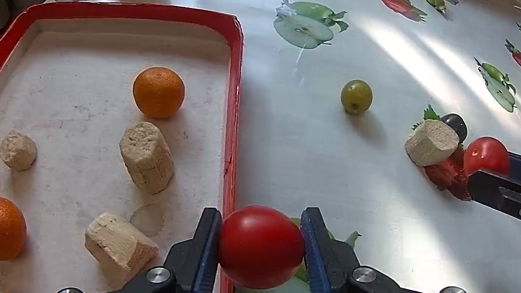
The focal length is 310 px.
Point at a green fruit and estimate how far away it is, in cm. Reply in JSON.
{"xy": [357, 94], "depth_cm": 22.5}
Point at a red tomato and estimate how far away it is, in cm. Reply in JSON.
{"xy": [260, 252], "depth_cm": 10.0}
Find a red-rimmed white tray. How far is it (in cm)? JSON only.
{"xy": [57, 78], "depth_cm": 20.7}
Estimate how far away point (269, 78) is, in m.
0.250
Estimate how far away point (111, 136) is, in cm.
19.0
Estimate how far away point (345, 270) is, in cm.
8.1
